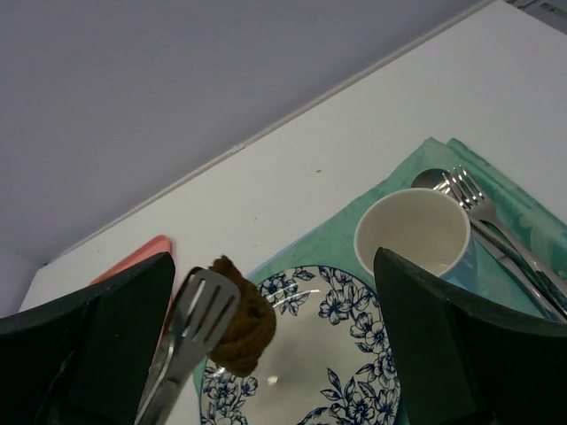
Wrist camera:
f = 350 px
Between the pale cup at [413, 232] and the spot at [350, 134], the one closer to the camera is the pale cup at [413, 232].
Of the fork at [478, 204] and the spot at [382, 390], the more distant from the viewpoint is the fork at [478, 204].
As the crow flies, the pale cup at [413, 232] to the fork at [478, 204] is 8 cm.
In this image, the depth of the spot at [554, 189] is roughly 31 cm.
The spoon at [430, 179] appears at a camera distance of 37 cm.
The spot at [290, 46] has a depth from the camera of 57 cm.
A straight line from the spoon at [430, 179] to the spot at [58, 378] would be 36 cm long.
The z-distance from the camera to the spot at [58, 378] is 8 cm.
